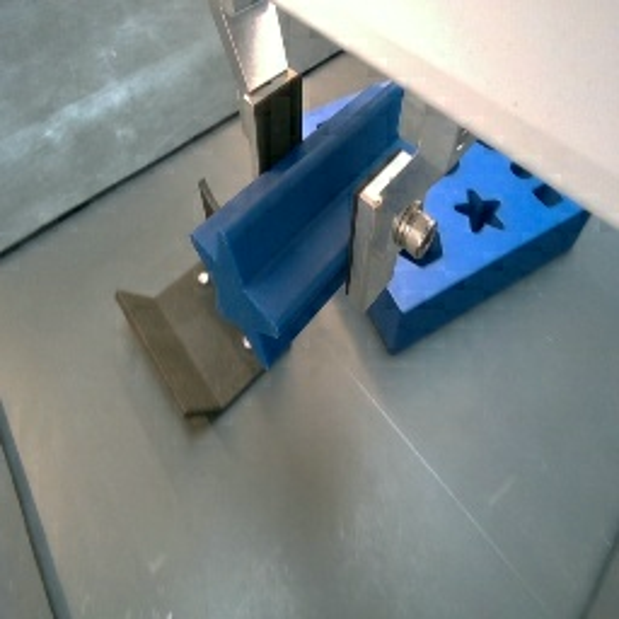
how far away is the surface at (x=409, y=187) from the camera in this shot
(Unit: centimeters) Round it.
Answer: 11
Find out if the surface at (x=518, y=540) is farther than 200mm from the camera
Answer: yes
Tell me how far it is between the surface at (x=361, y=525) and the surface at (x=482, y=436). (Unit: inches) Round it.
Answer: 4
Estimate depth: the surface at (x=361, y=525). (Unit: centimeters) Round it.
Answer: 27
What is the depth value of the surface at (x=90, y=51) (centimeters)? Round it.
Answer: 44
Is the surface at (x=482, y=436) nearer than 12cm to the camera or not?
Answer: no
